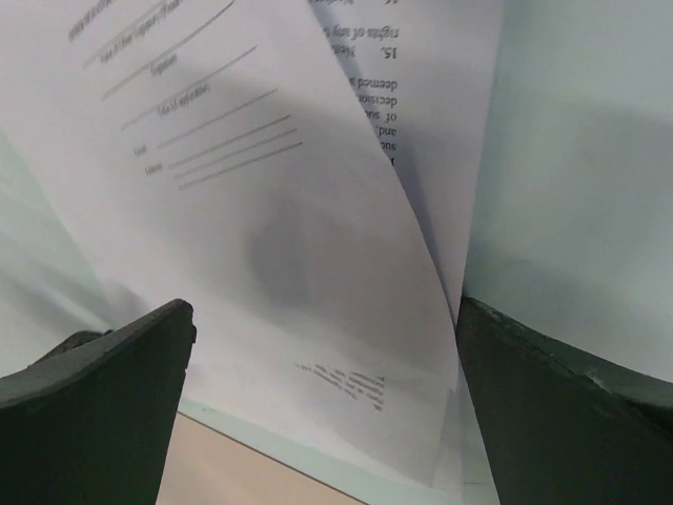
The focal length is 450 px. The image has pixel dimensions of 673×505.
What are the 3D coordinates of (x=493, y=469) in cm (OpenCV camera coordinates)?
(4.1, 5.7, 11.9)

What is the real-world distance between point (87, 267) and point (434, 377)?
0.21 metres

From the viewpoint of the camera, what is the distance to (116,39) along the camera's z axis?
15.8 cm

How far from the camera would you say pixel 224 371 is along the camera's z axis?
0.811 feet

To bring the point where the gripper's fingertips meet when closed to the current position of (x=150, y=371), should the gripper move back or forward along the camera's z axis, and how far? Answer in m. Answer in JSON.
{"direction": "back", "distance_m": 0.038}

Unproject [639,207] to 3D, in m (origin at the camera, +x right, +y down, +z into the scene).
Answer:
(0.071, -0.010, 0.106)

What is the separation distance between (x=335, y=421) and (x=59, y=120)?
0.19m

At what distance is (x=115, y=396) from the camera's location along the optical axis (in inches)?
3.66

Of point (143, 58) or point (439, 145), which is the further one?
point (143, 58)

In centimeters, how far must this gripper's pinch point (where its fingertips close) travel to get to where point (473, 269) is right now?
4.9

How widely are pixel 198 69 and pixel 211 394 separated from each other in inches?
7.57

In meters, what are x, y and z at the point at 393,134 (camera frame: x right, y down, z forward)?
(0.016, -0.033, 0.126)

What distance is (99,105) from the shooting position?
0.18 m

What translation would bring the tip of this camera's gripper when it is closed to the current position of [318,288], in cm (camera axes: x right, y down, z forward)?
(-0.3, -0.4, 2.6)

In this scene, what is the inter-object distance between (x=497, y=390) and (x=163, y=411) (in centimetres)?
8.8

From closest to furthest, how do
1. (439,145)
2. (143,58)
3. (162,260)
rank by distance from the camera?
(439,145), (143,58), (162,260)

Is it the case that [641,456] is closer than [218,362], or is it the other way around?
[641,456]

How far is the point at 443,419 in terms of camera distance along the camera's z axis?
7.10 inches

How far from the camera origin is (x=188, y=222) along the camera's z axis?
193 mm

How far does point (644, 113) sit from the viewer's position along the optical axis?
0.10 metres

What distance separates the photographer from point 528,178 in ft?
0.38

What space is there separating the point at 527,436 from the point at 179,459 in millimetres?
338

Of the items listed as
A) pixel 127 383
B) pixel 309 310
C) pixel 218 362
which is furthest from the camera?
pixel 218 362

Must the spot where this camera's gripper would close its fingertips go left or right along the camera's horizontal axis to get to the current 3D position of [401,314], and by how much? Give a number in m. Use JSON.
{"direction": "right", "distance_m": 0.027}

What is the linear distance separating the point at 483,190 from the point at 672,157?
0.04 metres

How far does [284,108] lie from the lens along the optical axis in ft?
0.46

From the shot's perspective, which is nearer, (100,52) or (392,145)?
(392,145)
